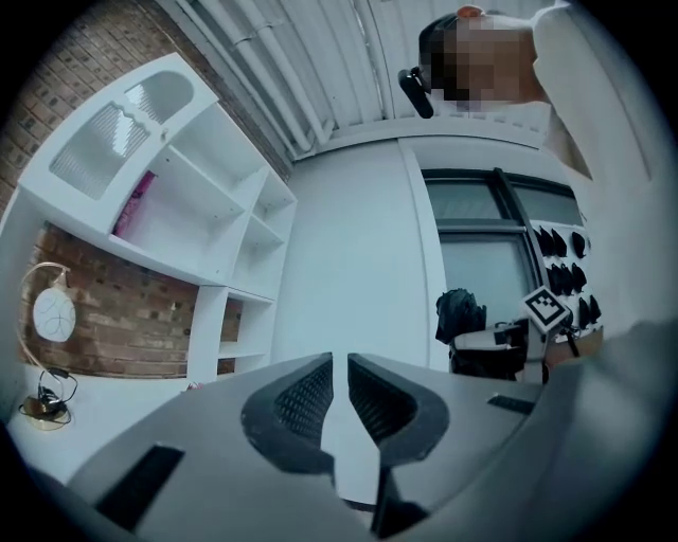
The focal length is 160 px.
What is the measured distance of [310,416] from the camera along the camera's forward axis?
0.242 feet

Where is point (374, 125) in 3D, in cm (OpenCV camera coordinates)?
(35.1, -141.8, 121.4)

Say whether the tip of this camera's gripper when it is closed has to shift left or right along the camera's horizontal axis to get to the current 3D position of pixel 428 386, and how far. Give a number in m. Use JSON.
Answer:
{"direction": "right", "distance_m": 0.032}

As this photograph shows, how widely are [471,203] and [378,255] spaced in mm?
1262

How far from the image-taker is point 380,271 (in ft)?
2.801

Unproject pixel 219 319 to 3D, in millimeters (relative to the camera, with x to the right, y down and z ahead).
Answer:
(-430, 176, 489)

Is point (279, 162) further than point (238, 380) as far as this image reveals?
Yes

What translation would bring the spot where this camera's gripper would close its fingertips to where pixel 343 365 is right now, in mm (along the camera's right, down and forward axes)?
(19, 426, 626)

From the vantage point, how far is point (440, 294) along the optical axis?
704mm

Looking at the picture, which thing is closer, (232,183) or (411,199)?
(232,183)

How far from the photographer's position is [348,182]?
1.176 m

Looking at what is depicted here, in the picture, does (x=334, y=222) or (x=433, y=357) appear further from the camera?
(x=334, y=222)

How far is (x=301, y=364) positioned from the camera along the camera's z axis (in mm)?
88

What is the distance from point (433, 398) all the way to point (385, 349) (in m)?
0.765

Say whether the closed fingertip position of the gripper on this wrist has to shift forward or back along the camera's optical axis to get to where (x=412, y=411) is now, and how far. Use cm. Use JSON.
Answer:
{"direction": "back", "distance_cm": 6.3}

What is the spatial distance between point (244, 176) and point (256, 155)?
0.548ft

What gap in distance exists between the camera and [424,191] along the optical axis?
0.923 metres

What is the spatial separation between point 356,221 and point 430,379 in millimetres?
1028

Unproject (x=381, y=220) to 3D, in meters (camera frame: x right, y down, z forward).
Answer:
(0.274, -0.317, 0.962)

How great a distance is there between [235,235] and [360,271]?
64.5cm

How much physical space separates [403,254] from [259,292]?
2.504ft

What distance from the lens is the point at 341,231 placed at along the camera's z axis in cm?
102.6

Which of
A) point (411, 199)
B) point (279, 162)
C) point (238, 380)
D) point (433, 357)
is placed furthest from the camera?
point (279, 162)

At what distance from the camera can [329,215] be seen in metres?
1.106

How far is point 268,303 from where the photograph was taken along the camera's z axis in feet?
2.533

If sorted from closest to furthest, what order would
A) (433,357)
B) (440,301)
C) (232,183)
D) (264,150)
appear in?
(440,301)
(433,357)
(232,183)
(264,150)

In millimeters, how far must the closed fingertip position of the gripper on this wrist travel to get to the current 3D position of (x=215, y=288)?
659
